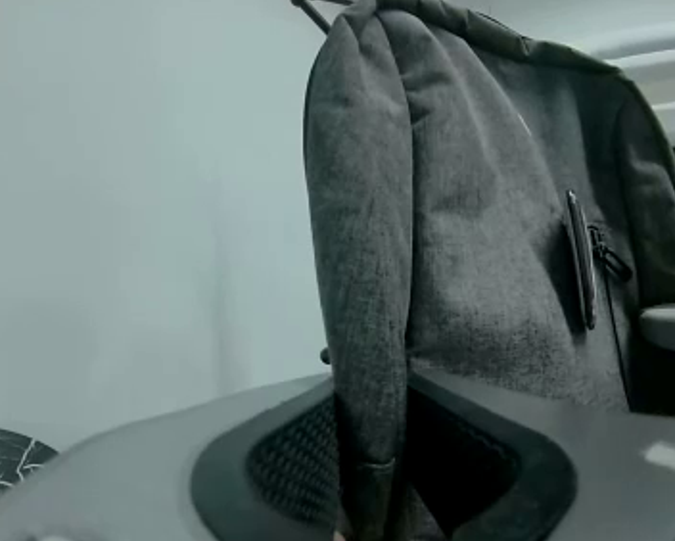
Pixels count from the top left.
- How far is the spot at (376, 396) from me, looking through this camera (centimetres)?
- About 8.6 centimetres from the camera.
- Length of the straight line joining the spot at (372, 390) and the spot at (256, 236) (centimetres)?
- Around 100.3 centimetres, point to point.
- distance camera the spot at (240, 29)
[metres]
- It's about 0.908 metres away.
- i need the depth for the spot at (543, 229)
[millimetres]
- Approximately 129 millimetres.
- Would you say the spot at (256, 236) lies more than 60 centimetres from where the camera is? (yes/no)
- yes
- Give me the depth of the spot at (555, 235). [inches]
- Around 5.1 inches.
